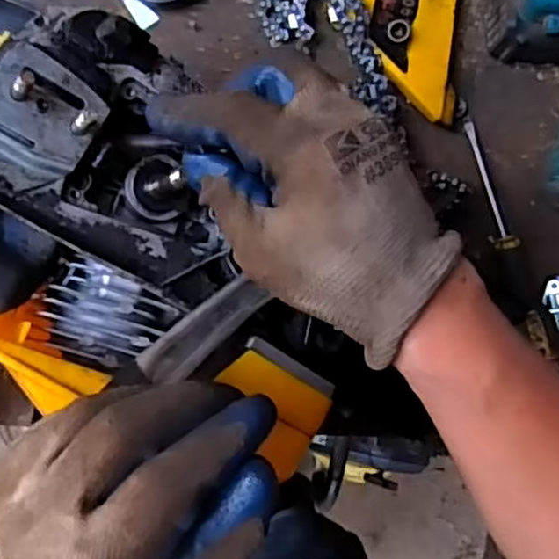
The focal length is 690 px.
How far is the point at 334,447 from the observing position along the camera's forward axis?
1.154 m

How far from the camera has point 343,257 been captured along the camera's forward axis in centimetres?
26.7

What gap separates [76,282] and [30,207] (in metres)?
0.049

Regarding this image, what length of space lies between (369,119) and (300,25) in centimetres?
27.4

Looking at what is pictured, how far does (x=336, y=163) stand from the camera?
0.256 metres

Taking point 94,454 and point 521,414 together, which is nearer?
point 94,454

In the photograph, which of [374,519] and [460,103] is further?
[374,519]

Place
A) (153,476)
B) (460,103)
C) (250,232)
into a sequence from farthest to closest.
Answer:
1. (460,103)
2. (250,232)
3. (153,476)

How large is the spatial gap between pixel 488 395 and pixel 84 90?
23.7 centimetres

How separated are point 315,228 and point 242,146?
4.3 cm

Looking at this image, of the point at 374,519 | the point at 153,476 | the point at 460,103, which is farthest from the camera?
the point at 374,519

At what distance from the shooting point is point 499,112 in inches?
21.16

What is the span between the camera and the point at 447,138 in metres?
0.536

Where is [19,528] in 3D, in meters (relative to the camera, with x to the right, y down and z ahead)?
(-0.089, 0.085, 0.236)

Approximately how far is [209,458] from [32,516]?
0.064 m

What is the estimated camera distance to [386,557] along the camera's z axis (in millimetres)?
1389

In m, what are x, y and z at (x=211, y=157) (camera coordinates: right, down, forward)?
(-0.031, -0.055, 0.306)

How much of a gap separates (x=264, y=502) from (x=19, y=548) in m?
0.084

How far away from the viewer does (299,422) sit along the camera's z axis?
1.223ft

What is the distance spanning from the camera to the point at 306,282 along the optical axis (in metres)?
0.278

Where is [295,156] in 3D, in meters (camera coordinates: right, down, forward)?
(0.006, -0.047, 0.257)

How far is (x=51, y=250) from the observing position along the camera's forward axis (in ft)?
1.130
